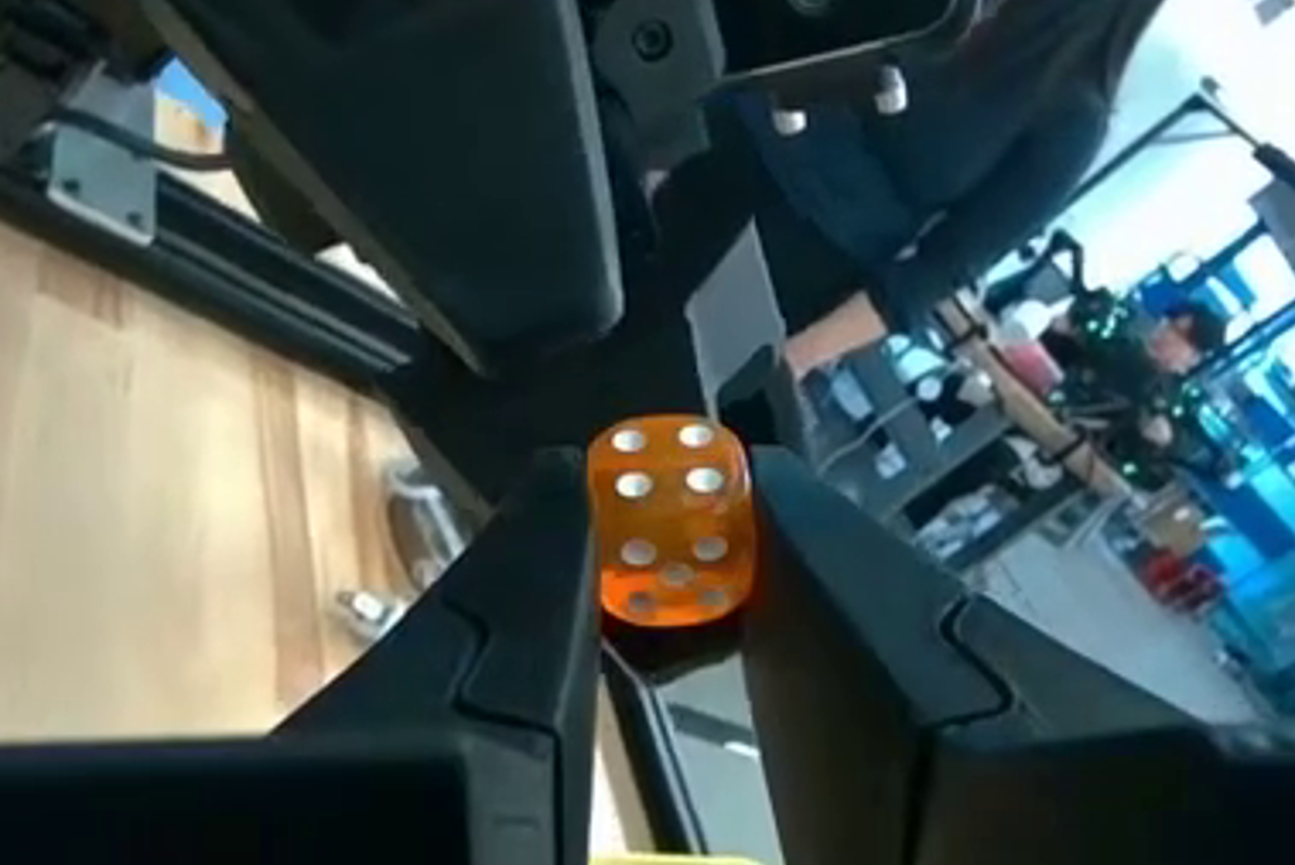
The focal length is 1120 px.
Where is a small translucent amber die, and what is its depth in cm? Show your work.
Location: (674, 528)
Edges: (662, 413), (685, 631)
Span in the image = √((685 − 662)² + (631 − 413)²) = 219 px
Real span ≈ 2.0 cm
Distance = focal length × real span ÷ span in the image = 1120 × 2.0 ÷ 219 = 10.2 cm
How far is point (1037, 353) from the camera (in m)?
3.62
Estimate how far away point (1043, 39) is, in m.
1.49
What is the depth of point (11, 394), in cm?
41.6
